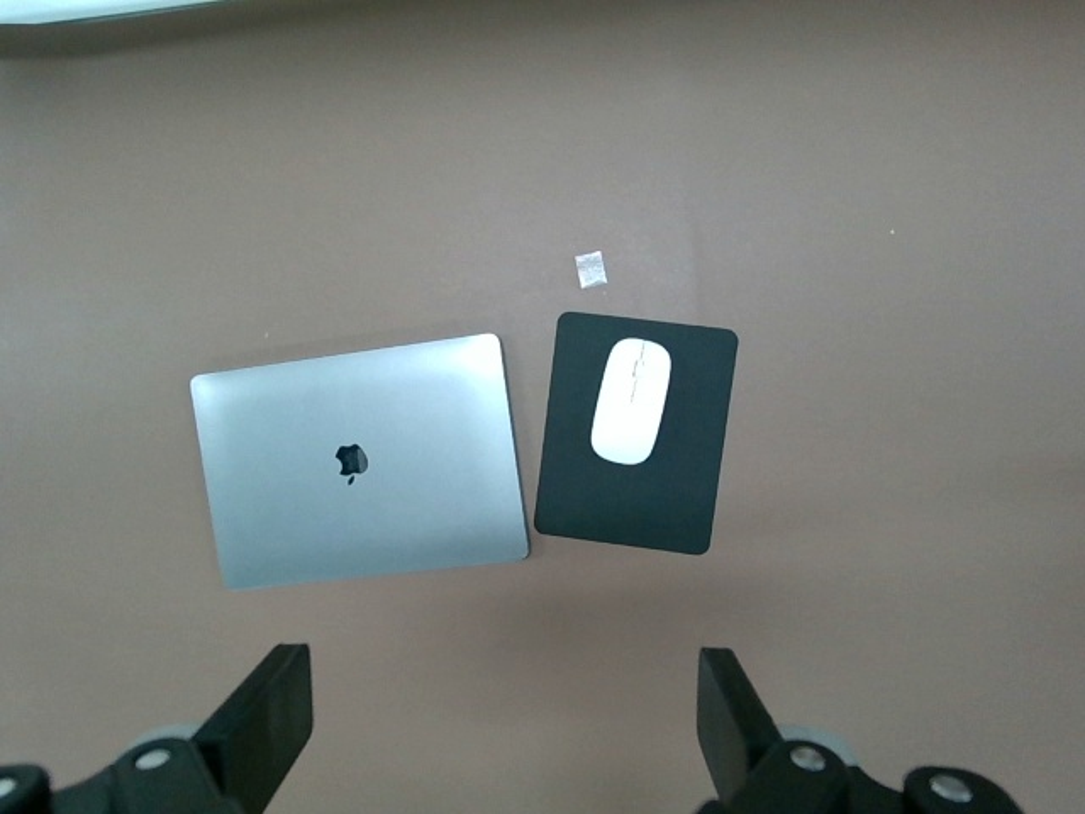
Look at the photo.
<question>Which way, right or left, should the robot turn its wrist to bring the laptop to the middle of the picture?
(A) right
(B) left</question>
<answer>(B)</answer>
<question>If a person has spotted the mouse, is looking leftward in the picture the right advice for finding the laptop?
(A) no
(B) yes</question>
<answer>(B)</answer>
